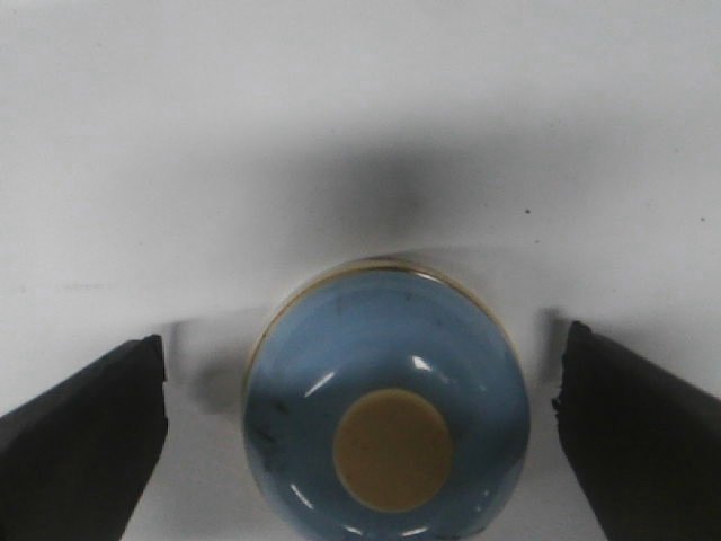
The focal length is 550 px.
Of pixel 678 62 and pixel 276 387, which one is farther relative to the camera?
pixel 678 62

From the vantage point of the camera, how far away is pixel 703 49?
0.452 ft

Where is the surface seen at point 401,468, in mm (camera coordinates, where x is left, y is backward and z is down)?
(-7, -93, 37)

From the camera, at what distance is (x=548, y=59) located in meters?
0.14

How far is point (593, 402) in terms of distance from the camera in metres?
0.10

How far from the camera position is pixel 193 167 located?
13.8 cm

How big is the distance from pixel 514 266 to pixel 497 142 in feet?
0.10

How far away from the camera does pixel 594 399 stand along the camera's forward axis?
95 millimetres

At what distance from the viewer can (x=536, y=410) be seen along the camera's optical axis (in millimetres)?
136

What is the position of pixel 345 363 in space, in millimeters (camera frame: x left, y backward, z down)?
(3, -100, 21)

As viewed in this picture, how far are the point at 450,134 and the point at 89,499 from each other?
0.347 feet

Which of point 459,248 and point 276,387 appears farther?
point 459,248

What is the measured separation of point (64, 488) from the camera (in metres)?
0.07

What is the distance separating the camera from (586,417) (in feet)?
0.32

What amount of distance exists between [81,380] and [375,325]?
49 mm

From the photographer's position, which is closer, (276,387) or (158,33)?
(276,387)

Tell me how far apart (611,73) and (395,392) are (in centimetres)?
9.8

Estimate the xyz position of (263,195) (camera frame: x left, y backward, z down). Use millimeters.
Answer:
(24, -137, -12)

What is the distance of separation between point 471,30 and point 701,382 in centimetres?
10.3

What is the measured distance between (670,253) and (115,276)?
137 millimetres

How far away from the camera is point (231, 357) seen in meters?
0.14
